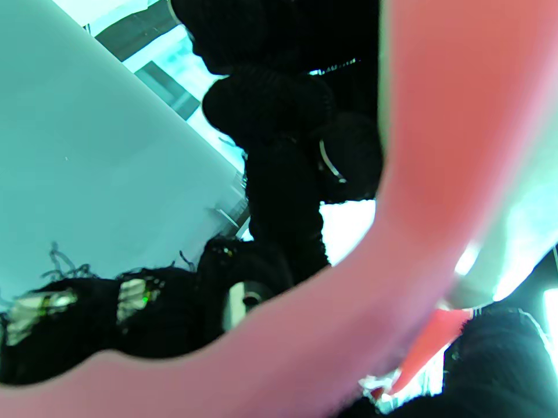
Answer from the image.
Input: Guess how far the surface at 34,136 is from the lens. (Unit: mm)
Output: 158 millimetres.
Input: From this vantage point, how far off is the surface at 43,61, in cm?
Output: 16.3 centimetres.
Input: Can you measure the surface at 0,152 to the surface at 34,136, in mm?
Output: 17 millimetres.
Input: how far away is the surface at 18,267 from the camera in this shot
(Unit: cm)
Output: 15.2 centimetres.
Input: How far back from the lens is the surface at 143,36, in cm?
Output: 62.6 centimetres.
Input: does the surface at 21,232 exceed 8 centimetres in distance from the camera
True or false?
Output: True.
